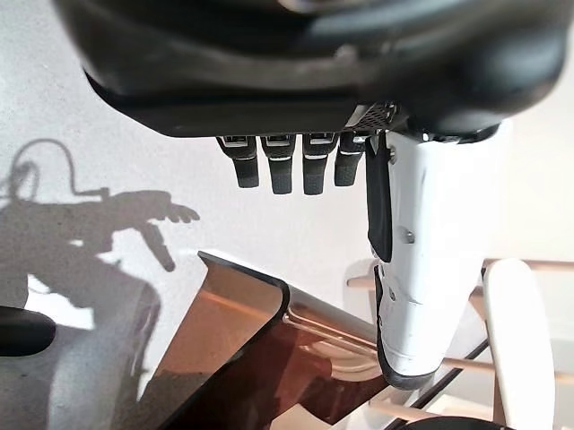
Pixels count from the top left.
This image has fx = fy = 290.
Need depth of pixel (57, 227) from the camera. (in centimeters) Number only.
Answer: 41.3
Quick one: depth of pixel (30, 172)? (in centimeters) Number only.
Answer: 40.3
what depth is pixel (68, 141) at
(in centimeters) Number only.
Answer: 43.2
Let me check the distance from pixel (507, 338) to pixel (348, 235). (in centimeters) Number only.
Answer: 36.9
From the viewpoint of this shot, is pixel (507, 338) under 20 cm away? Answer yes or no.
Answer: no
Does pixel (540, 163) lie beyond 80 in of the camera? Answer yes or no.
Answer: no
